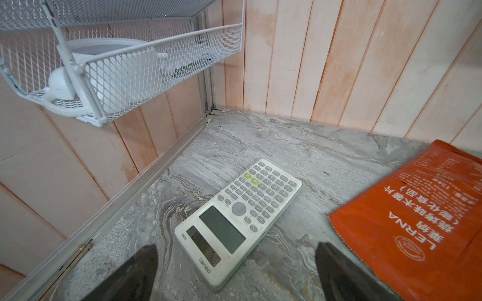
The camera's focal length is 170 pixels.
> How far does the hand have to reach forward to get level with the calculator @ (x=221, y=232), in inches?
Approx. 2.6 inches.
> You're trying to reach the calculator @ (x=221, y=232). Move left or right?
Left.
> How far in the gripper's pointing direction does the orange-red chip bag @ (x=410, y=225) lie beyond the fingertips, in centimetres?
Approx. 7.9 centimetres.
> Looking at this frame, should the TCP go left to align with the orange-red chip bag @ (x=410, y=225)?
No.
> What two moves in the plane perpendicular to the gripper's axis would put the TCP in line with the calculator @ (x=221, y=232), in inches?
0.7 inches left, 2.7 inches down.
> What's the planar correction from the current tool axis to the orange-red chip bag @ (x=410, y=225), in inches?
8.1 inches right, 2.8 inches down.
